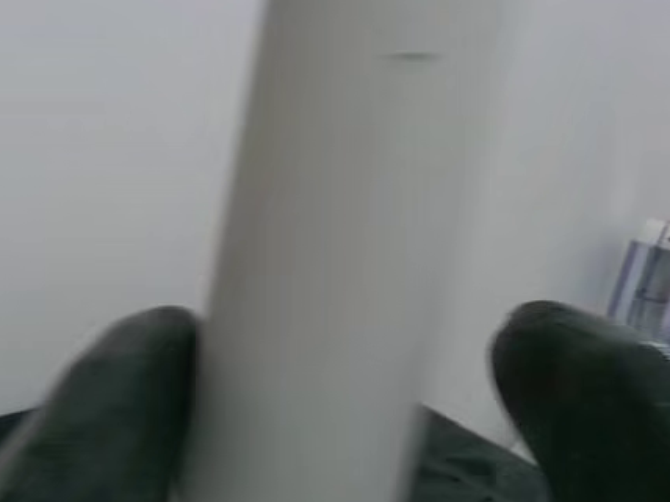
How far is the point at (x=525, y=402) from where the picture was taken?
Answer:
In this image, the depth of the point at (x=525, y=402) is roughly 0.092 meters.
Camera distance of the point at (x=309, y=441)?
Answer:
In this image, the depth of the point at (x=309, y=441) is roughly 0.078 meters.
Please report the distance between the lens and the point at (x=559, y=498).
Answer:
The distance from the camera to the point at (x=559, y=498) is 0.081 meters.
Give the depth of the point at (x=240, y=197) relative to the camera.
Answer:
As far as I can tell, the point at (x=240, y=197) is 0.083 meters from the camera.
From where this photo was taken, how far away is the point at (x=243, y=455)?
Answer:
From the viewpoint of this photo, the point at (x=243, y=455) is 0.081 meters away.
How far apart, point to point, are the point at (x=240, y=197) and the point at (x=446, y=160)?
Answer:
The point at (x=446, y=160) lies at a distance from the point at (x=240, y=197) of about 0.027 meters.
